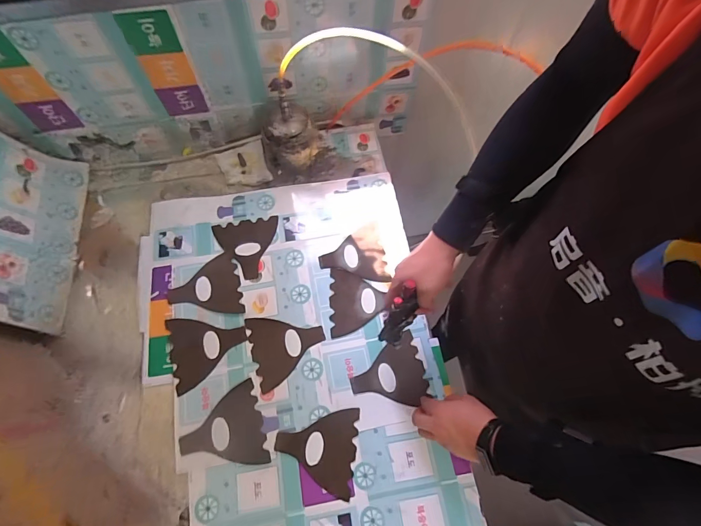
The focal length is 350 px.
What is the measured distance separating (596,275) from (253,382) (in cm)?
53.6

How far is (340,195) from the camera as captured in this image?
775mm

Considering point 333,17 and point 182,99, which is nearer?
point 333,17

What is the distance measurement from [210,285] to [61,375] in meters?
0.281

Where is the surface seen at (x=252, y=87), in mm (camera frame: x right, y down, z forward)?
(-193, -348, 700)

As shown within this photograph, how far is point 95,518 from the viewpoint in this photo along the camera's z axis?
1.404 feet

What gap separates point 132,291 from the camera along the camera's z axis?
680mm

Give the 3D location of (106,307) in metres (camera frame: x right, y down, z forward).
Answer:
(-0.460, 0.084, 0.667)

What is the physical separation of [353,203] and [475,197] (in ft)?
1.126

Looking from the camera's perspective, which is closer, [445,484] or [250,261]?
[445,484]

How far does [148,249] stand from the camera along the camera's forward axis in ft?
2.311

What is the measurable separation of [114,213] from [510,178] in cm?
74.8

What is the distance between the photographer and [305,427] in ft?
1.980

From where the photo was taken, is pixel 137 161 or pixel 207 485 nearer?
pixel 207 485

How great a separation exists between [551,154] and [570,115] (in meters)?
0.047

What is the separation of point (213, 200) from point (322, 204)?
0.234m

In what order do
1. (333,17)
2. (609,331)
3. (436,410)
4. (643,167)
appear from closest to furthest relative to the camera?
(643,167) < (609,331) < (436,410) < (333,17)

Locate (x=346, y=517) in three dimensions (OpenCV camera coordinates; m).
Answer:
(-0.007, 0.403, 0.562)

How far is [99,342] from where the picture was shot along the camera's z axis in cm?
64.4

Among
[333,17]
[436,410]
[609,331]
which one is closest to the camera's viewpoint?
[609,331]

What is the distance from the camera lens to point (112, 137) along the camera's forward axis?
734mm

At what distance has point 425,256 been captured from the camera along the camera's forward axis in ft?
1.617

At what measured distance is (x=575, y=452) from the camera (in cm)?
40.6
